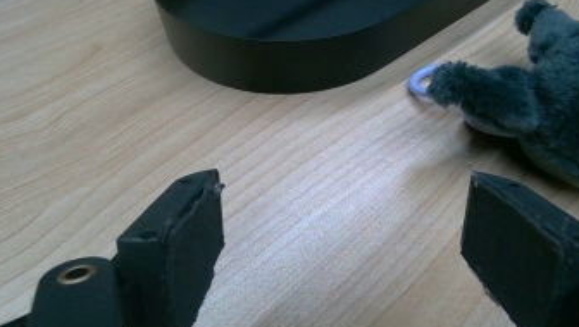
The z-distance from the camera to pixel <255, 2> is 23.8 centimetres.
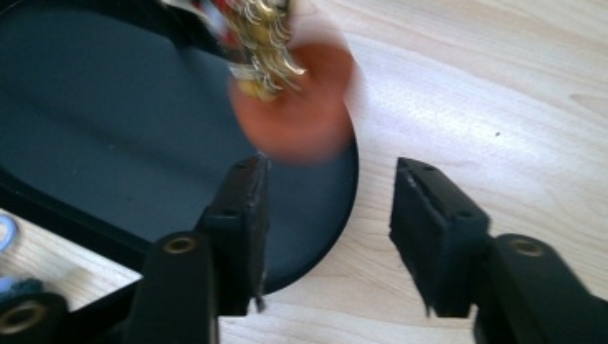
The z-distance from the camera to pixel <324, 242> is 22.8 centimetres.
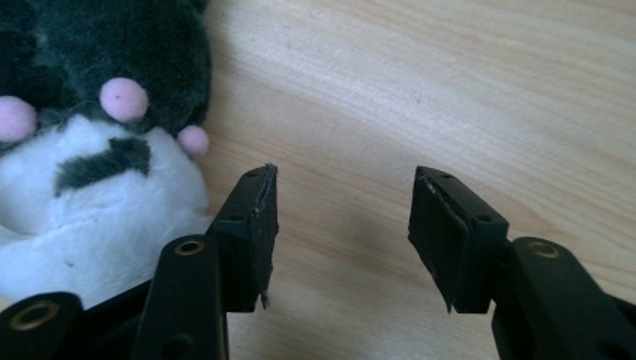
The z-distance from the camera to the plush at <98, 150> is 7.5 centimetres.
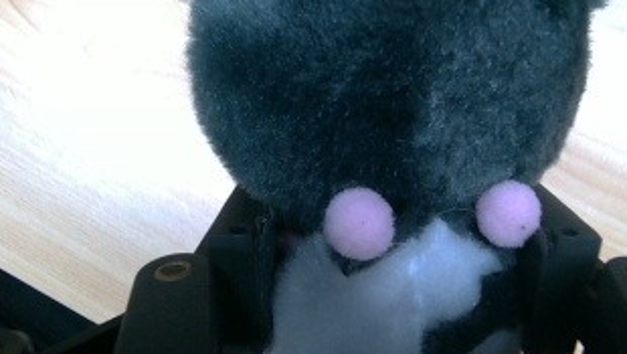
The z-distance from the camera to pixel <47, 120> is 25.2 centimetres.
